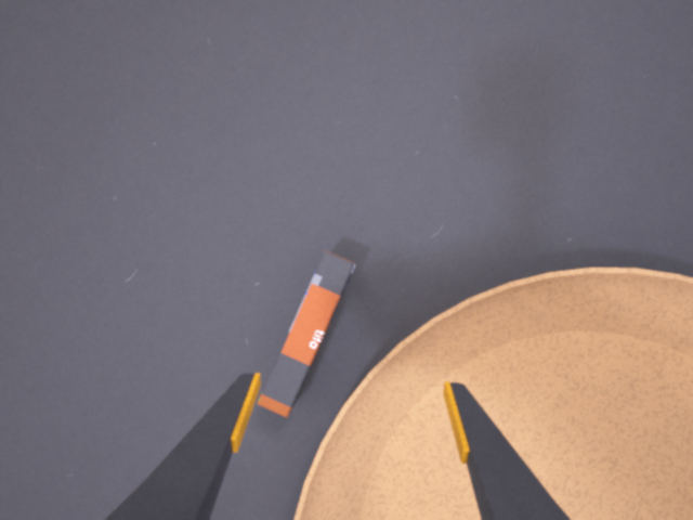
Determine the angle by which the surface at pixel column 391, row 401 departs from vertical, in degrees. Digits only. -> 57
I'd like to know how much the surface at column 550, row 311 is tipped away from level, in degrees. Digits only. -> 33
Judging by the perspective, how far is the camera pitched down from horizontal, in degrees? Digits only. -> 86
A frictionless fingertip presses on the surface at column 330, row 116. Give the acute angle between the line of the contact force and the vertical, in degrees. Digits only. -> 0
